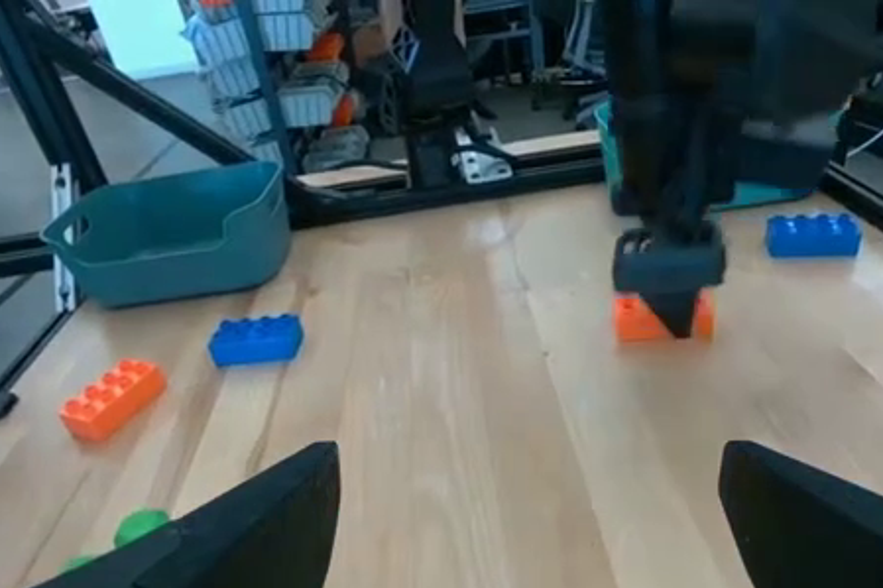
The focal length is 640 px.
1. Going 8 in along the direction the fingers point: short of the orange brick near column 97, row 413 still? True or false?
true
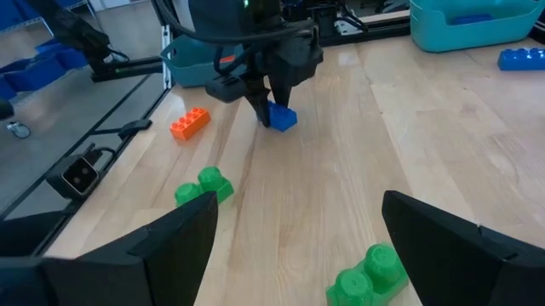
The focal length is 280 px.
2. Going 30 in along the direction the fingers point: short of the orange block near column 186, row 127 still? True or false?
false
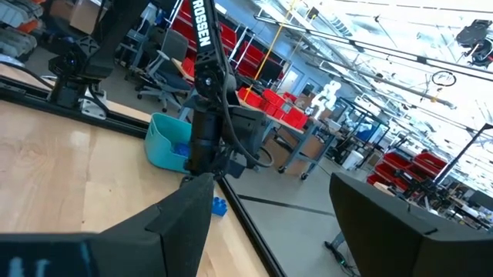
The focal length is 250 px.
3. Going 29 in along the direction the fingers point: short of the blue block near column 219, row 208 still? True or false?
false
